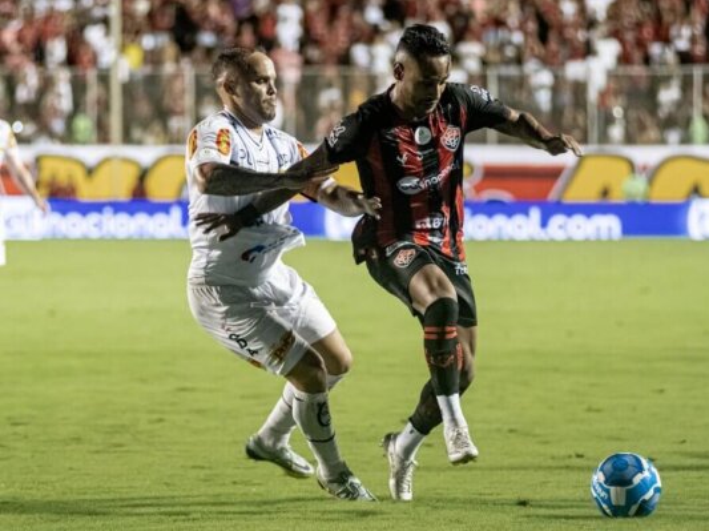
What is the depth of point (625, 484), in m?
15.437
